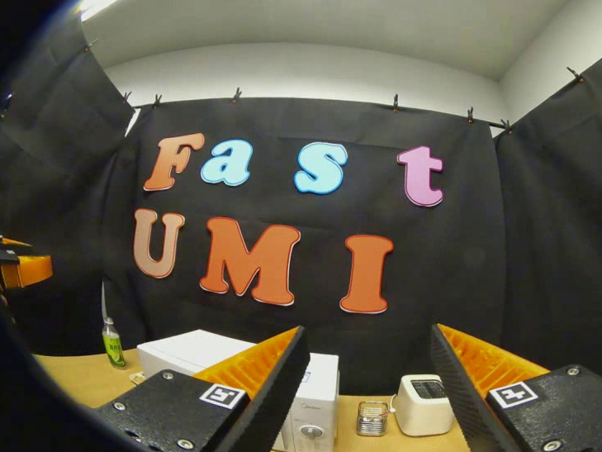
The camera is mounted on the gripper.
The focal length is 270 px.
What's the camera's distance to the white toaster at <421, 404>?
Maybe 41.3 cm.
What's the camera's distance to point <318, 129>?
Maybe 100.4 cm.
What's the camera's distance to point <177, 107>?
Maybe 118.1 cm.
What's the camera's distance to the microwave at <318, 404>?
Maybe 35.5 cm.
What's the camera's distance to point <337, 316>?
Maybe 80.9 cm.
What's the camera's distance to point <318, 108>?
Maybe 104.5 cm.
